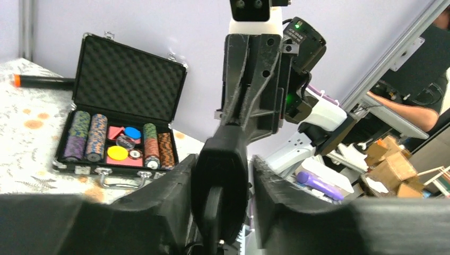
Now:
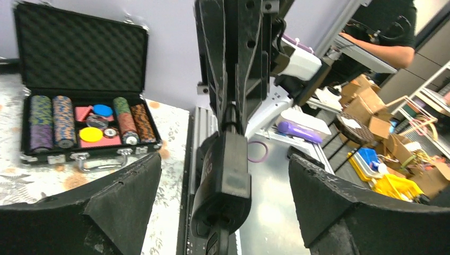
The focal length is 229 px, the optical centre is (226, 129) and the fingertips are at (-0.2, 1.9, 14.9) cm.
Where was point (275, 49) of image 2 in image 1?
[298, 97]
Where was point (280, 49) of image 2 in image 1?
[303, 97]
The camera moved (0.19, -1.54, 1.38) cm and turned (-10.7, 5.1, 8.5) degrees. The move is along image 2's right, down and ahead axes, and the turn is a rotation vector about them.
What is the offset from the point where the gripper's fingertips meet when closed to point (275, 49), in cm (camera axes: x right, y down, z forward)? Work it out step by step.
In image 1: (298, 97)
Lens distortion: small
With the camera's turn undone = (298, 97) rotated by (10.7, -5.1, -8.5) degrees = (270, 44)
Shift in x = 270 - 275 = -5 px, too small to triangulate
Estimated depth ~ 32.2 cm
Right of the camera ~ 6.9 cm
Down from the camera ~ -11.4 cm
From the fingertips = (right, down, depth) - fingertips = (6.9, -11.4, 32.2) - (-0.2, 1.9, 14.9) = (7.1, -13.3, 17.3) cm
Between the fingers? no
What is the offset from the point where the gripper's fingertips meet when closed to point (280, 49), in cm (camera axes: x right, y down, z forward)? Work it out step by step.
In image 1: (303, 97)
Lens distortion: small
With the camera's turn undone = (303, 97) rotated by (10.7, -5.1, -8.5) degrees = (275, 43)
Shift in y = 43 - 49 = -6 px, too small to triangulate
Estimated depth ~ 33.4 cm
Right of the camera ~ 8.0 cm
Down from the camera ~ -11.9 cm
From the fingertips = (right, down, depth) - fingertips = (8.0, -11.9, 33.4) - (-0.2, 1.9, 14.9) = (8.2, -13.8, 18.5) cm
Between the fingers? no
